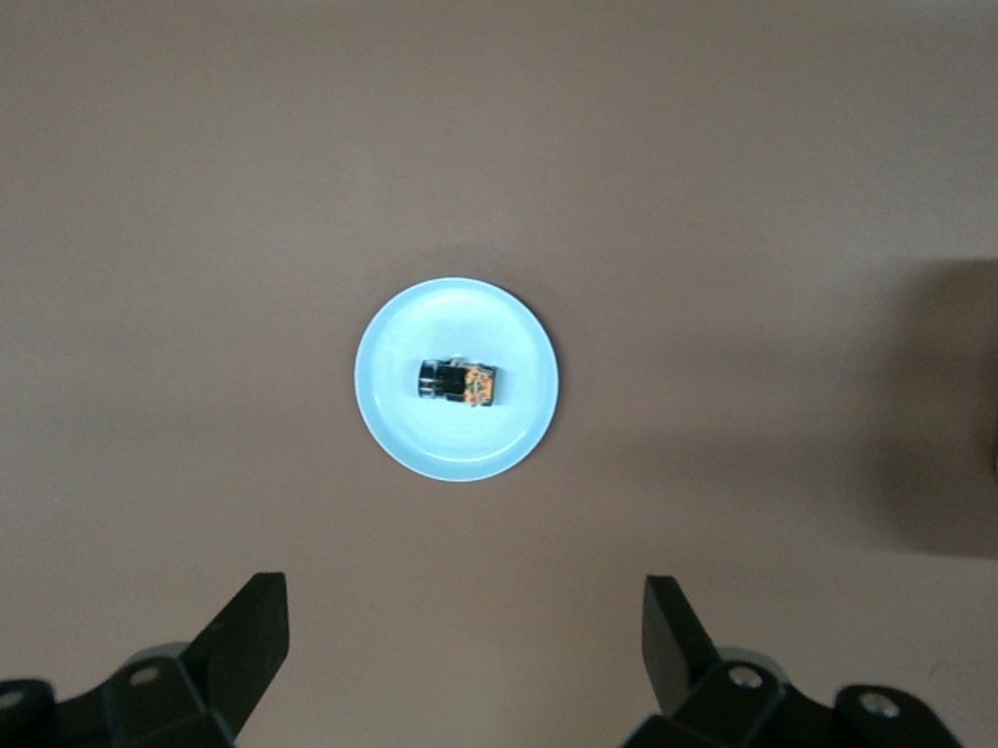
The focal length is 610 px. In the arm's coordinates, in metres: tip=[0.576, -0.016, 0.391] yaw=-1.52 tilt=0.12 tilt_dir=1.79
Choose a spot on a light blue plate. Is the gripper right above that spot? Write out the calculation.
Light blue plate: pixel (448, 318)
Going straight down, the gripper lands at: (544, 403)
Gap right in the picture: about -0.085 m
Gap up in the picture: about 0.077 m
Picture right, in the arm's axes = (cos(yaw), sin(yaw)) = (cos(-1.52), sin(-1.52)) = (0.051, -0.999)
Picture up, in the arm's axes = (-sin(yaw), cos(yaw)) = (0.999, 0.051)
Move = gap right * picture right + gap up * picture up = -0.085 * (0.051, -0.999) + 0.077 * (0.999, 0.051) = (0.073, 0.089) m
Goal = tip + move = (0.576, -0.016) + (0.073, 0.089) = (0.649, 0.073) m
Distance to move = sqrt(0.073^2 + 0.089^2) = 0.115 m
Lined up (within 0.02 m)? 0.115 >= 0.02, so no
